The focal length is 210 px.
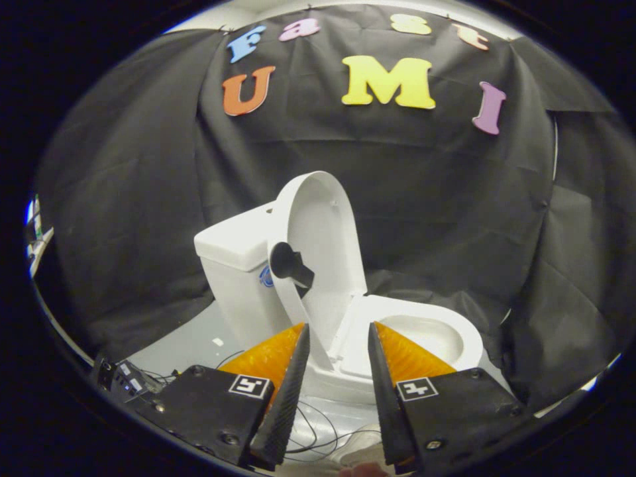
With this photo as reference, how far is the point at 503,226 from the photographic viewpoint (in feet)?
2.448

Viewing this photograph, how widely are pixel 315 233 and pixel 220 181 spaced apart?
1.039 meters

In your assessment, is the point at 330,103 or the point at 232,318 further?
the point at 330,103

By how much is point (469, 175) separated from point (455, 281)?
0.666 meters

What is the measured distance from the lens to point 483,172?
2.333 ft

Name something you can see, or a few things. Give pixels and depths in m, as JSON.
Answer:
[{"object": "toilet lid", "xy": [317, 238], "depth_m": 0.462}, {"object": "pale floor", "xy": [188, 344], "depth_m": 0.829}]

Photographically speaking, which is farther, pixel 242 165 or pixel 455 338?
pixel 242 165

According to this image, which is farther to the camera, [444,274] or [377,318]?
[444,274]

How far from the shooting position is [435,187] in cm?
85.7

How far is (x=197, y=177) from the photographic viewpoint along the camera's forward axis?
1129 mm

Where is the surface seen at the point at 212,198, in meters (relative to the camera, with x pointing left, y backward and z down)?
(0.687, -1.230, -0.292)

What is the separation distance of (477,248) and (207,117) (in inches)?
68.72

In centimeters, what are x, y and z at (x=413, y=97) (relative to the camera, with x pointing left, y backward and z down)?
(-37.8, -64.9, -71.1)

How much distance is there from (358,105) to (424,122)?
314 millimetres

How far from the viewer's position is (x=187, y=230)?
44.42 inches

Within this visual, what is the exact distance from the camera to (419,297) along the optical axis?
1.099m

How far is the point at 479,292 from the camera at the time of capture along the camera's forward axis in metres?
0.920

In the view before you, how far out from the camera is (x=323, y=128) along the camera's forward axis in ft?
2.959
